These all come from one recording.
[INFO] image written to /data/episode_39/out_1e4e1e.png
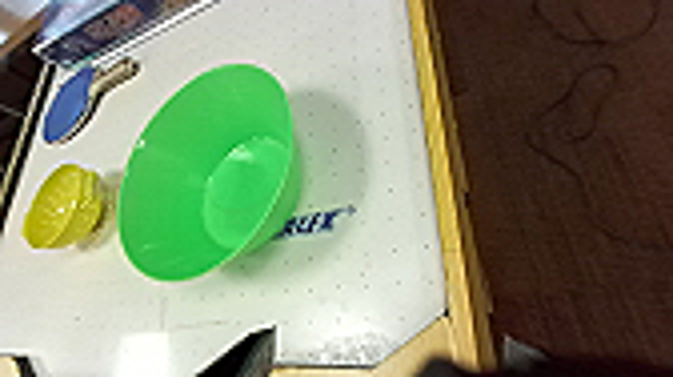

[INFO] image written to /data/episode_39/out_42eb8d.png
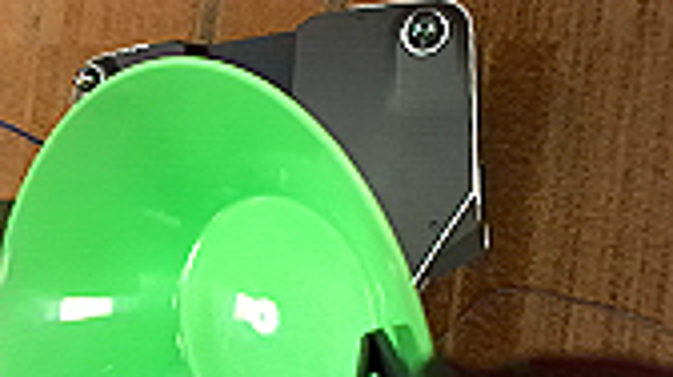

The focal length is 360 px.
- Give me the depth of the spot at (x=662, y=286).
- 0.578m
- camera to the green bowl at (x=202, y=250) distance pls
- 0.189m
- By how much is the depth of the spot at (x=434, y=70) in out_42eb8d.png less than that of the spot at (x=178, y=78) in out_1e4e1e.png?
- 0.089m
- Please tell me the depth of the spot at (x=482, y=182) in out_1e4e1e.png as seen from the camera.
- 1.015m
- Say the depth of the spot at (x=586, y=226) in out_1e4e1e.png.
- 0.863m
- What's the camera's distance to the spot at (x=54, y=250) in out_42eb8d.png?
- 0.172m
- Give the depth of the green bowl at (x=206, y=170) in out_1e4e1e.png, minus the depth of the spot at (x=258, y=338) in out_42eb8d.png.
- 0.219m
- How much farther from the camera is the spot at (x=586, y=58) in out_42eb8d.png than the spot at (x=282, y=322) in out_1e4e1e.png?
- 0.330m
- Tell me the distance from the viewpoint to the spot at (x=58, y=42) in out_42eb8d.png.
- 1.029m
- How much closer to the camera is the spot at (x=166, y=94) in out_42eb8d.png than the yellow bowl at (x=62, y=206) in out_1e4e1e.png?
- 0.317m
